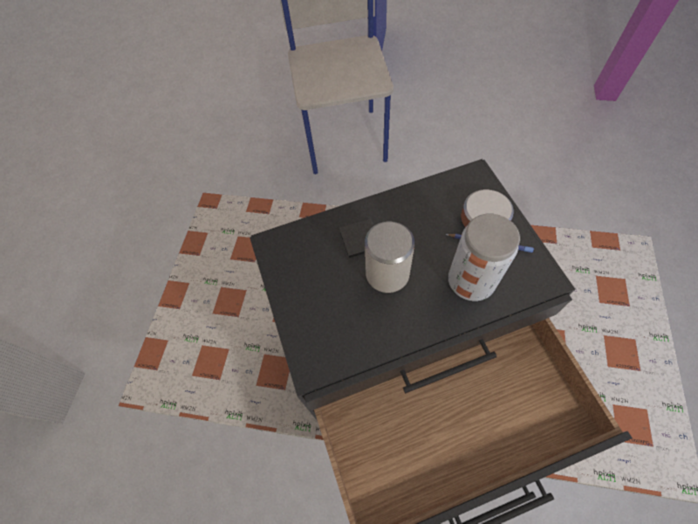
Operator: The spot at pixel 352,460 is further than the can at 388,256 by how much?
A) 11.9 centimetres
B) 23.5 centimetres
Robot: A) 11.9 centimetres
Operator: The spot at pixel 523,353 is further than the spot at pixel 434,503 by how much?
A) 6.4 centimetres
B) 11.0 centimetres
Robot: B) 11.0 centimetres
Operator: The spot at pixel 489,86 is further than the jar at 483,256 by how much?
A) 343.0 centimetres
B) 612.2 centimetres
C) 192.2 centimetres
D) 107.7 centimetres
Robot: C) 192.2 centimetres
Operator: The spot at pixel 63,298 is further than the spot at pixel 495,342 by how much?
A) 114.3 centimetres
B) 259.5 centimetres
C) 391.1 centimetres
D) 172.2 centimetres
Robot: A) 114.3 centimetres
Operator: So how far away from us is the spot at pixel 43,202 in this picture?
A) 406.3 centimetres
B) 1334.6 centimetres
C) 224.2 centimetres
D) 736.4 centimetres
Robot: C) 224.2 centimetres
